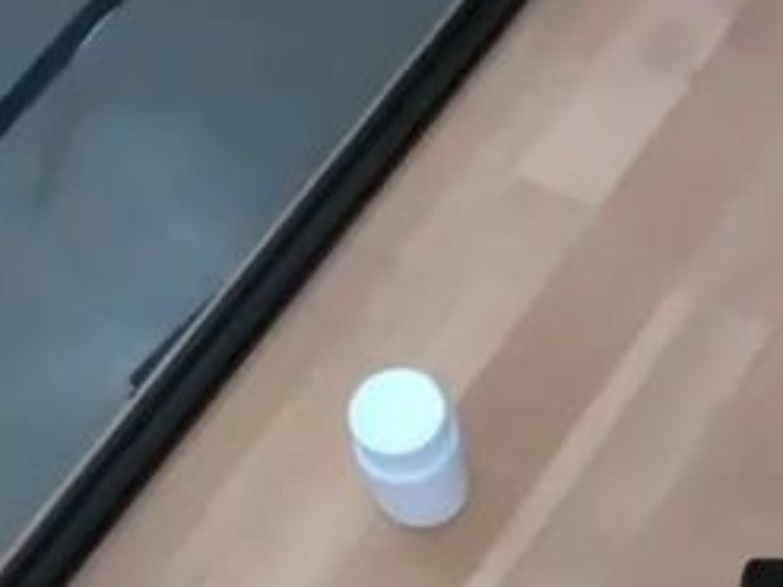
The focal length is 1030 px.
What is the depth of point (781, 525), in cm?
39.0
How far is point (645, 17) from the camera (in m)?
0.522
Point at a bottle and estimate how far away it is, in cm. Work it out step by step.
Location: (404, 417)
Edges: (359, 461), (458, 436)
Size in pixels = √((458 − 359)² + (461 − 436)²) = 102 px
Physical size ≈ 3.8 cm
Depth = focal length × physical size ÷ size in pixels = 1030 × 3.8 ÷ 102 = 38.4 cm
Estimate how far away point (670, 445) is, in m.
0.417
